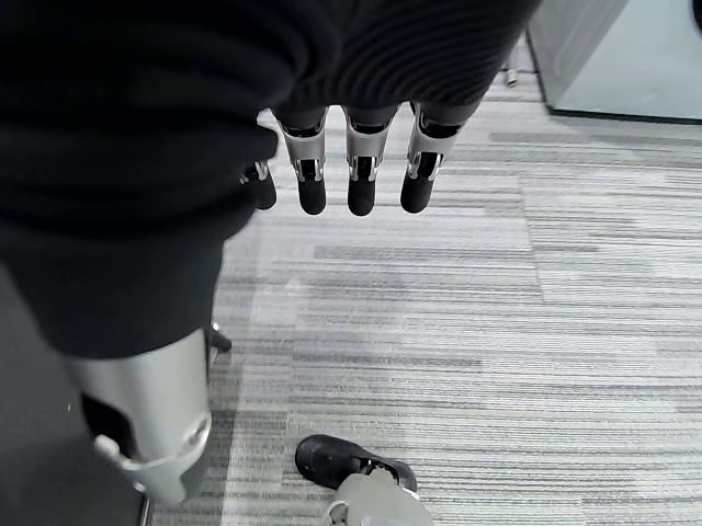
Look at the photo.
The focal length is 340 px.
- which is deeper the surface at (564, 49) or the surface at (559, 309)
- the surface at (564, 49)
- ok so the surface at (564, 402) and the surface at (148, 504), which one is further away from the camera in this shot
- the surface at (564, 402)
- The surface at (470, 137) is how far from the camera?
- 79.5 cm
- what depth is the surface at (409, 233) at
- 69.9 cm
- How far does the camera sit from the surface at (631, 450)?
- 55.4 cm
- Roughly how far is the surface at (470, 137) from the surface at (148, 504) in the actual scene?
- 85.5 cm
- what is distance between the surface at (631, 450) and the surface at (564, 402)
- 12.0 cm
